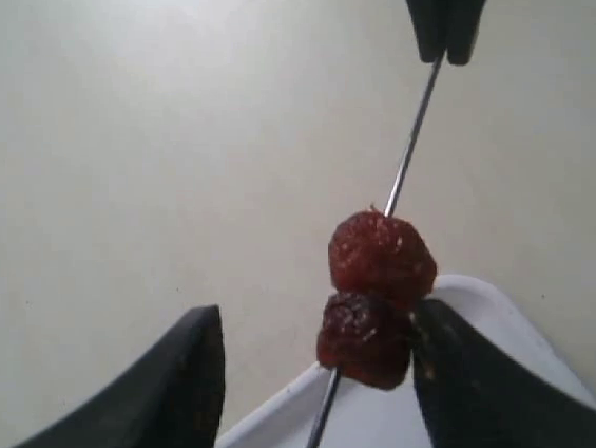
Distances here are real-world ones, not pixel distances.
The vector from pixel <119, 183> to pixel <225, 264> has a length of 9.8 cm.
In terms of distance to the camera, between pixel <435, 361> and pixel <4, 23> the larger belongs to pixel <4, 23>.
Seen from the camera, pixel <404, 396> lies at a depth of 26.2 cm.
